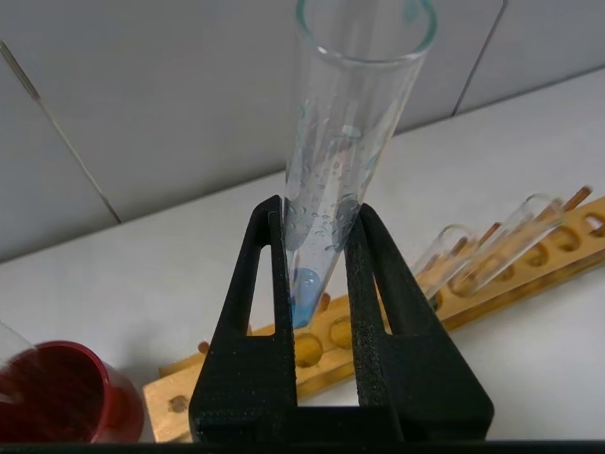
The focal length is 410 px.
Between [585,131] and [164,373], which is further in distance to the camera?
[585,131]

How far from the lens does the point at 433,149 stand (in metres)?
0.462

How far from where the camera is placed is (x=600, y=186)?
0.440 m

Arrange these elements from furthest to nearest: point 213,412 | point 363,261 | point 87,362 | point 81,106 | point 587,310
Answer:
point 587,310 > point 81,106 > point 87,362 > point 363,261 > point 213,412

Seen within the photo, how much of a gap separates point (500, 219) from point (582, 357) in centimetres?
13.8

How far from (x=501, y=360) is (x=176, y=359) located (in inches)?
10.64

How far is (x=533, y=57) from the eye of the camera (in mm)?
460

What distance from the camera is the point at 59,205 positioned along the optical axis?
1.178ft

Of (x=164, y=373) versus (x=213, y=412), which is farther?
(x=164, y=373)

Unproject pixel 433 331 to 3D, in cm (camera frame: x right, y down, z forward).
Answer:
(2.6, 2.1, 8.3)

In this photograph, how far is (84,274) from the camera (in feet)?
1.222

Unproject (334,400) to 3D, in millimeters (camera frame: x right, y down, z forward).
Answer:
(25, 138, 325)

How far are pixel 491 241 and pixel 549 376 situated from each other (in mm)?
126

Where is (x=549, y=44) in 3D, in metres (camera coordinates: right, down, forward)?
(0.267, -0.198, 0.452)

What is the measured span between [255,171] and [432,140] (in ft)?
0.670

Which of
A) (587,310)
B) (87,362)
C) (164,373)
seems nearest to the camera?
(87,362)

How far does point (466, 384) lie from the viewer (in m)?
0.072

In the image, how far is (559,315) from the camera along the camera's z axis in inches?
14.44

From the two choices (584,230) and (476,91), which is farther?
(476,91)

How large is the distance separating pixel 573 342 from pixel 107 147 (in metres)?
0.426

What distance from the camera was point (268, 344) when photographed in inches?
3.18

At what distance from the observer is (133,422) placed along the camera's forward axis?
281 millimetres

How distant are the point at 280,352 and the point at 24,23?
0.880 ft
